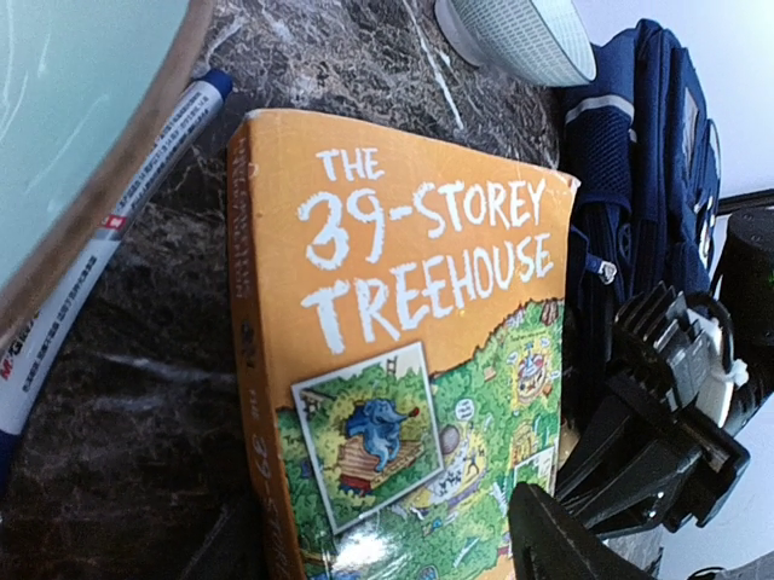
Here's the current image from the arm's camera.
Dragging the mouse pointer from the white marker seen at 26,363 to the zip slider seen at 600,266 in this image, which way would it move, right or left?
right

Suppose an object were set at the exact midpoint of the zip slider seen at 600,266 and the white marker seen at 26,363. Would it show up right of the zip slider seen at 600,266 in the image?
no

